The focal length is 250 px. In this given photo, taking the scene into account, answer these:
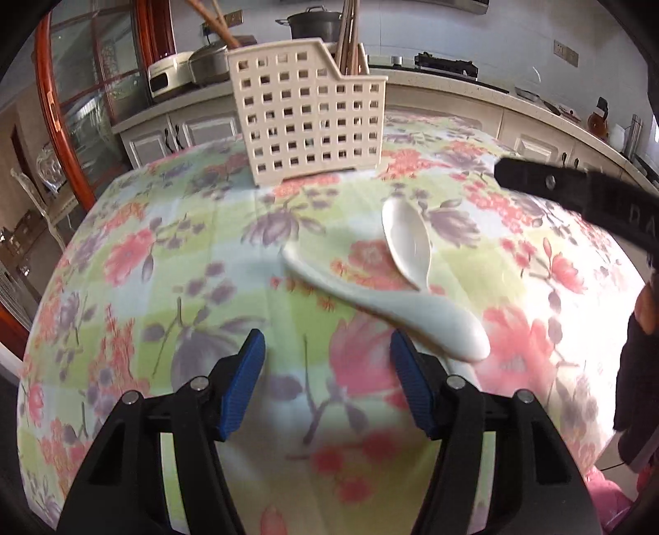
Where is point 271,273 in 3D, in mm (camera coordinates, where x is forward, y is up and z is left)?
(174, -2, 39)

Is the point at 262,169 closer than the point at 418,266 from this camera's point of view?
No

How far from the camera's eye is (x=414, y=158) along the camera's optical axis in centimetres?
29.2

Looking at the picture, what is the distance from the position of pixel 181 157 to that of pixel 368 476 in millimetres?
498

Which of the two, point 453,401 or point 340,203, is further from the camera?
point 340,203

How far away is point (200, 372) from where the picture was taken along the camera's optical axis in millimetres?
126

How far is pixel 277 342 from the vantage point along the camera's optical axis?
0.458 feet

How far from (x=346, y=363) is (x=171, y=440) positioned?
112 mm

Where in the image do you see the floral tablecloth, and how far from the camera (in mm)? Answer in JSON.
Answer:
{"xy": [164, 266], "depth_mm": 185}

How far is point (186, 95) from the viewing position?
0.609 m

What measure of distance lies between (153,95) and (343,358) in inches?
54.51

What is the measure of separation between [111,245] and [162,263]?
0.376 feet

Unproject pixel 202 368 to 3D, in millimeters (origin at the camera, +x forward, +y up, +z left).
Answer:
(128, -57, 74)

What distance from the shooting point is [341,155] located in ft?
0.819

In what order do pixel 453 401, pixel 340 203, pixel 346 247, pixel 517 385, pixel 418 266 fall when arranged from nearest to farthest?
1. pixel 453 401
2. pixel 517 385
3. pixel 418 266
4. pixel 346 247
5. pixel 340 203

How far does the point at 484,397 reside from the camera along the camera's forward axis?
6.7 cm

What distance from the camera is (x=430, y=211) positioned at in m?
0.214

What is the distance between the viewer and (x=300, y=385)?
0.122 m
